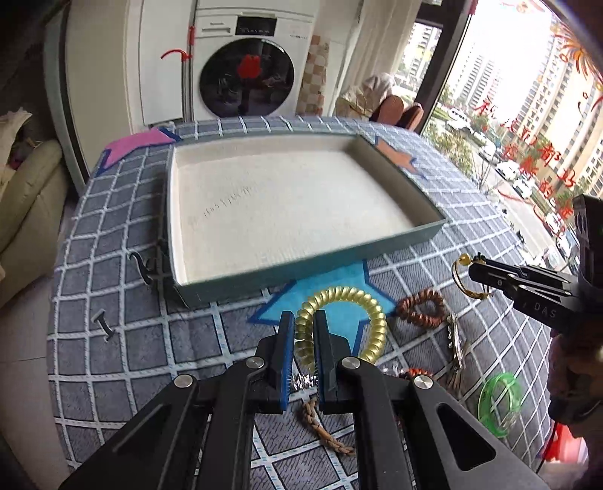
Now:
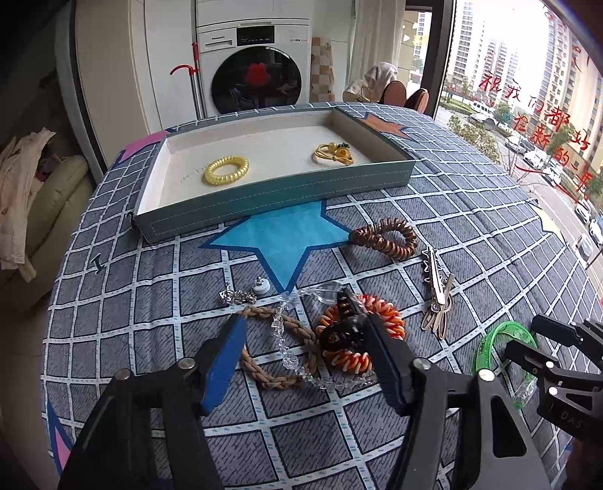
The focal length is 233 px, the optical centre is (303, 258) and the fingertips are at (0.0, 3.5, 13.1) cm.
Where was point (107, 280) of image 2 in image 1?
[127, 353]
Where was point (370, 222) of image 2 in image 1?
[407, 290]
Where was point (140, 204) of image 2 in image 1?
[174, 265]
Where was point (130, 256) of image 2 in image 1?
[154, 326]
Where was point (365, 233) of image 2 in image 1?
[407, 307]
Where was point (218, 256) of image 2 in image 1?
[272, 334]
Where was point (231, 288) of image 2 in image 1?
[295, 371]
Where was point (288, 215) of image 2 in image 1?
[335, 281]
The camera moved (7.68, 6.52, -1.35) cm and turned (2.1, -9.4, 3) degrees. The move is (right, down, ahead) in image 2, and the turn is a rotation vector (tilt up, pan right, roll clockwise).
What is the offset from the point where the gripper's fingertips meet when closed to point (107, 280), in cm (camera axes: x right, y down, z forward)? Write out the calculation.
Match in image 1: (127, 353)
Lens distortion: too large to triangulate
Depth ≈ 16.1 cm
Right of the camera ≈ -18.5 cm
Down from the camera ≈ 2.1 cm
Offset = (right, down, depth) − fingertips = (-18.5, 2.1, 16.1) − (0.0, 3.5, 13.1) = (-18.5, -1.4, 3.0) cm
Is that point where the fingertips would close? no
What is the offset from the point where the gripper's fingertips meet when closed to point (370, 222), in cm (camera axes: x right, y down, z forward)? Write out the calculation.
Match in image 1: (407, 290)
Lens distortion: too large to triangulate
Depth ≈ 20.7 cm
Right of the camera ≈ 6.2 cm
Down from the camera ≈ -3.3 cm
Offset = (right, down, depth) − fingertips = (6.2, -3.3, 20.7) − (0.0, 3.5, 13.1) = (6.2, -6.8, 7.6) cm
Is that point where the fingertips would close? no
